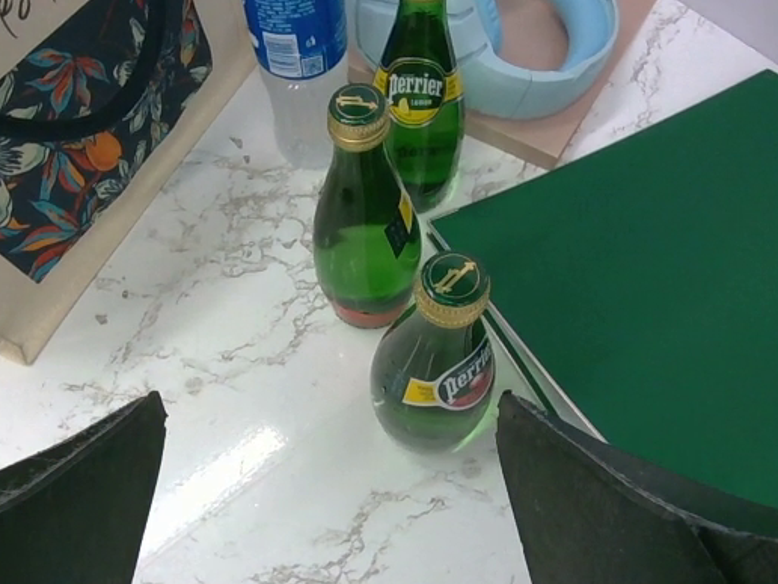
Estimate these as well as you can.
Operator: Is the gripper to the left or right of the green-capped bottle located at column 367, row 239 in the image?
Robot: Left.
Operator: How far should the green-capped bottle located at column 367, row 239 move left/right, up/down and forward/back, in the camera's frame, to reach where the bottle cap located at column 451, row 292 is? Measure in millimetres.
Robot: Right: 26 mm, down: 35 mm, back: 99 mm.
